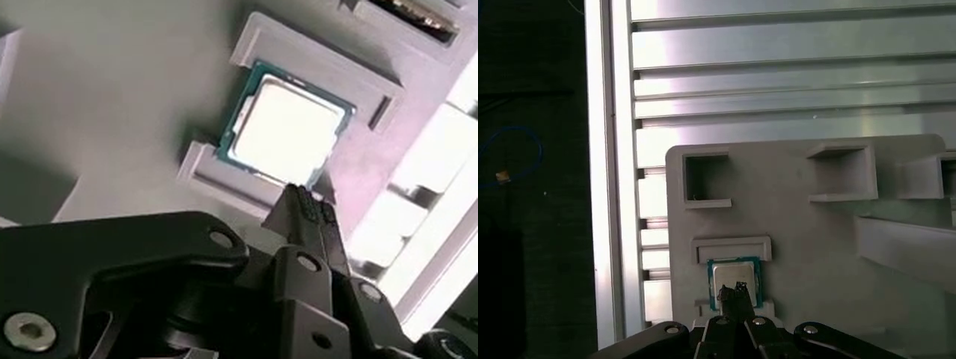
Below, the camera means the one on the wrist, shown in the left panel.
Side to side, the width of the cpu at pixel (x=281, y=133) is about 4 cm.
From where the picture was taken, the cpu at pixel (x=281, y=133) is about 20 cm away.
